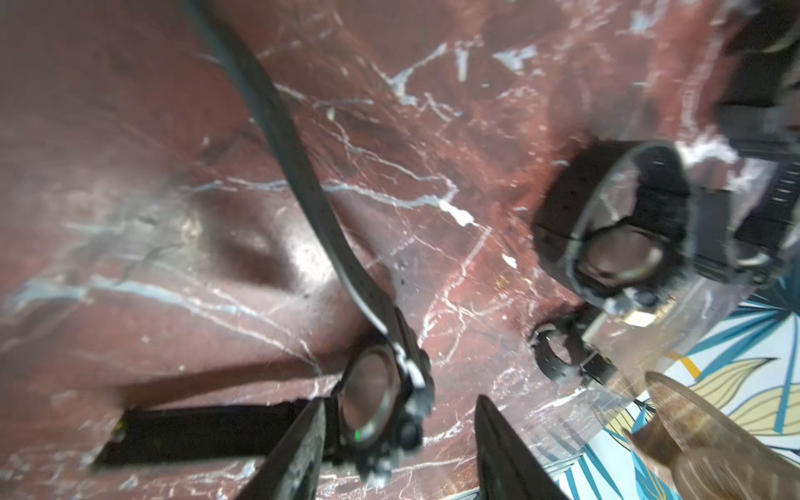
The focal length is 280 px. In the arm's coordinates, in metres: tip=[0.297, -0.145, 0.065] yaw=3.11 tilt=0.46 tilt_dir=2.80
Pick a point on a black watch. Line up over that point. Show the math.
Black watch: at (372, 403)
Going straight down, the gripper lands at: (356, 311)
Offset right in the image ~ -0.006 m (as if seen from straight overhead; perspective puts the point's pixel right of the landing spot)
Offset up in the image ~ -0.014 m
Image right, in the arm's axes = (cos(yaw), sin(yaw)) = (cos(3.11), sin(3.11)) = (-1.000, 0.032)
Image up, in the arm's axes = (-sin(yaw), cos(yaw)) = (-0.032, -1.000)
Move = offset right * image right + offset up * image up = -0.006 * (-1.000, 0.032) + (-0.014) * (-0.032, -1.000) = (0.006, 0.014) m
Target = tip + move = (0.297, -0.145) + (0.006, 0.014) = (0.303, -0.131) m
Length of the move = sqrt(0.006**2 + 0.014**2) = 0.015 m
Lined up to begin with (within 0.02 m)? 0.015 < 0.02, so yes
